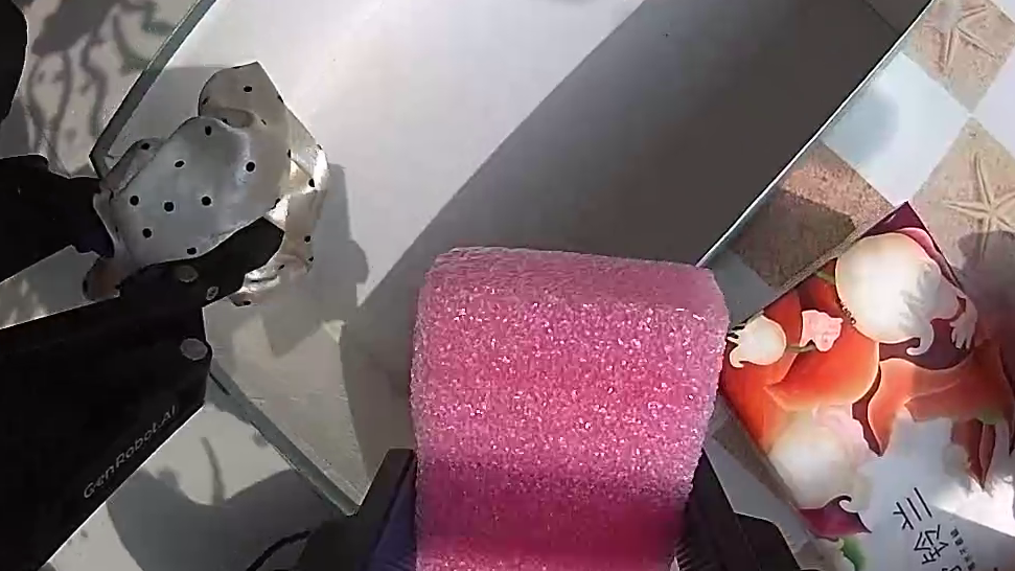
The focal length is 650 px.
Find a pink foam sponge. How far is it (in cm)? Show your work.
Location: (560, 374)
Edge pixels: (413, 420), (696, 460)
Apparent size = √((696 − 413)² + (460 − 420)²) = 286 px
True size ≈ 4.6 cm
Distance = focal length × true size / apparent size = 650 × 4.6 / 286 = 10.5 cm
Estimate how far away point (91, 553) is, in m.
1.04
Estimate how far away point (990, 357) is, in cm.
18.4
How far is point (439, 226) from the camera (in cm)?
28.6
